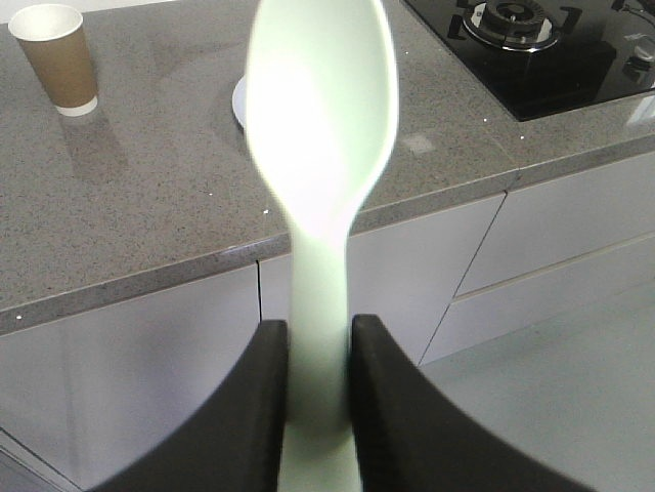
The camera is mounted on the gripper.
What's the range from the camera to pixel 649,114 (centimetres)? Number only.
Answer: 81.2
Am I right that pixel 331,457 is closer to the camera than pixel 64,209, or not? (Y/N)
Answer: Y
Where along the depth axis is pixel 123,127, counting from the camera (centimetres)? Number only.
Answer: 72.3
